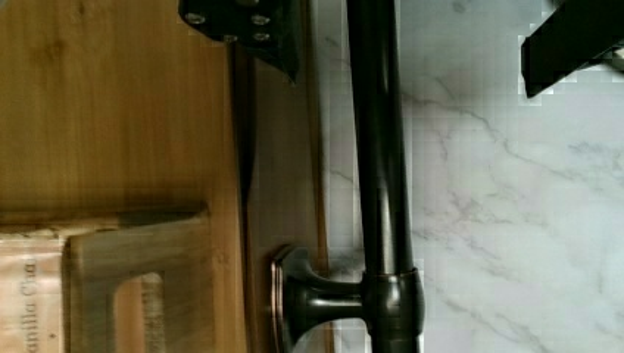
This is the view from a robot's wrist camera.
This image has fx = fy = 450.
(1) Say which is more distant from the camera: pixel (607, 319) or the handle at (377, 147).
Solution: Pixel (607, 319)
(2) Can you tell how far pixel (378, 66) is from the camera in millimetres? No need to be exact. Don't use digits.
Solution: Two hundred millimetres
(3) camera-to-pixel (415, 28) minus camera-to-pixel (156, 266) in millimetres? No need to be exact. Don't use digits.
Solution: One hundred thirty-six millimetres
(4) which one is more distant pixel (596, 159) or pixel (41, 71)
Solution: Pixel (596, 159)
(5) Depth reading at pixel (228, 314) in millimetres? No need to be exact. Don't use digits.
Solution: One hundred sixty-nine millimetres
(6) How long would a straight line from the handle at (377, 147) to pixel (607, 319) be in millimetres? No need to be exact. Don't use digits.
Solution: One hundred sixty-eight millimetres
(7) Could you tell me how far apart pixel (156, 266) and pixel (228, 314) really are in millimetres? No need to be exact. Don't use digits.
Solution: Forty millimetres
